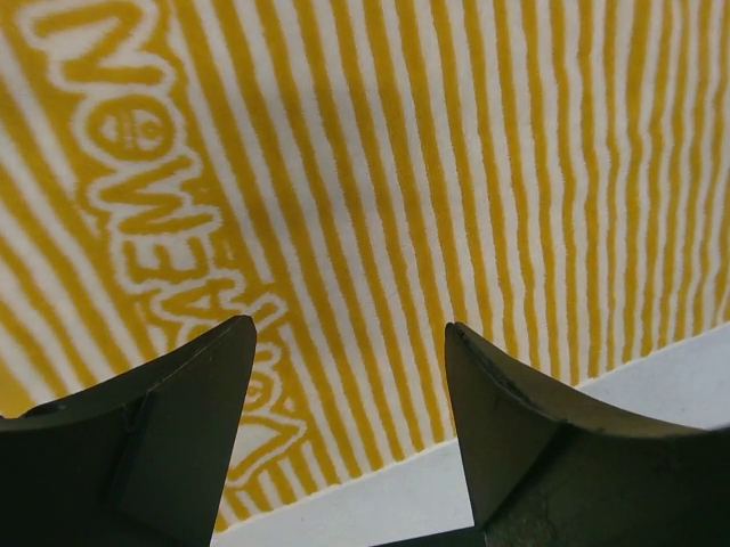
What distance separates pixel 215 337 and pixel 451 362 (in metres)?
0.070

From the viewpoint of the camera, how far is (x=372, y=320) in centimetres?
26.4

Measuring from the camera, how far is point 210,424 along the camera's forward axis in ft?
0.360

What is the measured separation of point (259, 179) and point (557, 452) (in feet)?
0.613

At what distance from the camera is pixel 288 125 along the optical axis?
0.690ft

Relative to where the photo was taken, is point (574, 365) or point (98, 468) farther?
point (574, 365)

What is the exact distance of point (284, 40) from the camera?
0.196 metres

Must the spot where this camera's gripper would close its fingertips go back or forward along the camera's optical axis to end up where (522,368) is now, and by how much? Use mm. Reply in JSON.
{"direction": "back", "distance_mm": 50}

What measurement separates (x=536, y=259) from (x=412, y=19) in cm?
15.6

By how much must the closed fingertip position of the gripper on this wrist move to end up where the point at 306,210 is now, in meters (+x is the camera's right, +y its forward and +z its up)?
(-0.024, 0.079, 0.052)

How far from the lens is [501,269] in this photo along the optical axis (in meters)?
0.275

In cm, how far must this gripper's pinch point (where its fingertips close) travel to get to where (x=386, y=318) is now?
11.8

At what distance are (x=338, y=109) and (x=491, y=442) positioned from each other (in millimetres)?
170

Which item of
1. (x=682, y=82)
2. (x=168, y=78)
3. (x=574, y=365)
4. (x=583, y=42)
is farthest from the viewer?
(x=574, y=365)

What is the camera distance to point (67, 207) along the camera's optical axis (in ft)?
0.650

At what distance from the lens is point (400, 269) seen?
0.840 feet

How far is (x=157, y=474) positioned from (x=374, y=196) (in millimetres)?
177

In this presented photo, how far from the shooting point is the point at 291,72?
202 millimetres

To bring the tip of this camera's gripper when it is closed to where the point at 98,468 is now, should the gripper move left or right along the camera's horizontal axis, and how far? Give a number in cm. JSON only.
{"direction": "left", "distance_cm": 3.3}

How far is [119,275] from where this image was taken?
0.215m

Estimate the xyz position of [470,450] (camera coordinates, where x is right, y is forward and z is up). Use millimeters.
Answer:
(27, 114, -44)

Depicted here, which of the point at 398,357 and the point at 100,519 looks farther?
the point at 398,357

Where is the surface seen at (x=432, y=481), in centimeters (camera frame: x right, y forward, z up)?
(5.2, 33.2, -15.1)

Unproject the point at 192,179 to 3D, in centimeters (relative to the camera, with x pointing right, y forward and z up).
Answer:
(-7.9, 20.8, 4.6)

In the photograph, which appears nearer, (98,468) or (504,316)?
(98,468)

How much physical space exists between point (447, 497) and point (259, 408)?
0.175 metres

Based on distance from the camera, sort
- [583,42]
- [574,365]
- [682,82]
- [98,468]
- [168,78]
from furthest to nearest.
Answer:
[574,365], [682,82], [583,42], [168,78], [98,468]
